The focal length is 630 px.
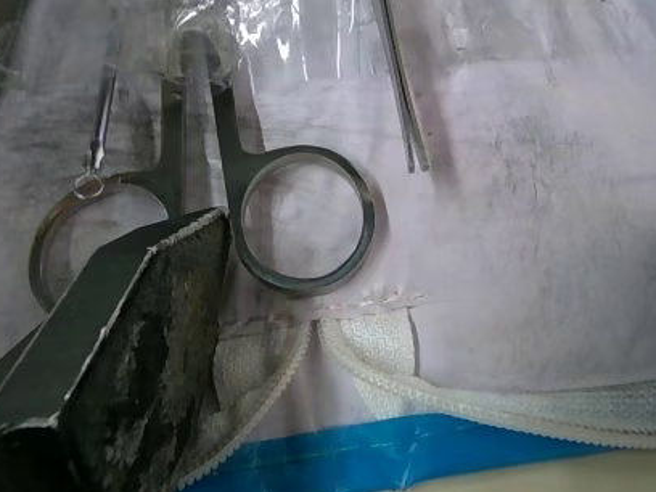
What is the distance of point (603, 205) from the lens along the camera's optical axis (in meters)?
0.098

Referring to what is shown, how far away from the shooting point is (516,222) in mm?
98

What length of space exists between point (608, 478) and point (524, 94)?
0.210ft

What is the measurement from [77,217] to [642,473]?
9.0 cm

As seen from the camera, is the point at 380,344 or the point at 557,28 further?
the point at 557,28

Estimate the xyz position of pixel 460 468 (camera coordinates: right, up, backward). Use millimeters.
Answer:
(18, -29, -85)

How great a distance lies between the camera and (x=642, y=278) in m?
0.093

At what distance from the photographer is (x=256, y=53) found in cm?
11.7

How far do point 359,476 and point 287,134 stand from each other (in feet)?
0.186

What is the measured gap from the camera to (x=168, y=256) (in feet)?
0.260

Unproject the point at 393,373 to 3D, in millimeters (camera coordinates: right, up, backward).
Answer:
(9, -18, -90)

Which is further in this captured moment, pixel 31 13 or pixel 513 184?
pixel 31 13

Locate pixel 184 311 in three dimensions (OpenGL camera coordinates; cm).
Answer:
(-1.9, -0.8, -8.6)

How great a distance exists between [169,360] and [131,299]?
0.015 metres

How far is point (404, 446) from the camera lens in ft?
0.285

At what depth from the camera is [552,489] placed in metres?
0.084

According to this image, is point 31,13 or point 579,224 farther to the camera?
point 31,13

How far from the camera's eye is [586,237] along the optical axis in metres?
0.096

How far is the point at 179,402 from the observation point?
0.277 ft
